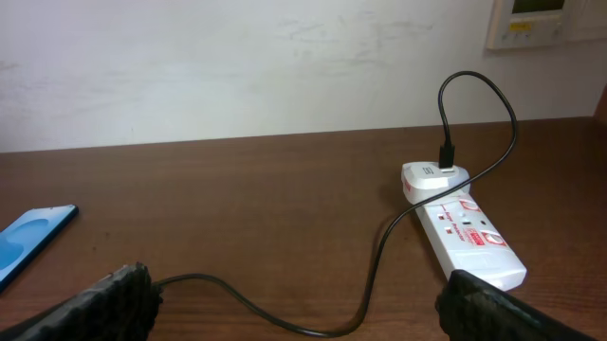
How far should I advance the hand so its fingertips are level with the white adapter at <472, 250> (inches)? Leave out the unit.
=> 6
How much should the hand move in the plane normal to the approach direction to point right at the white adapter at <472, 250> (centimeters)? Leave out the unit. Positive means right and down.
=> 16, 12
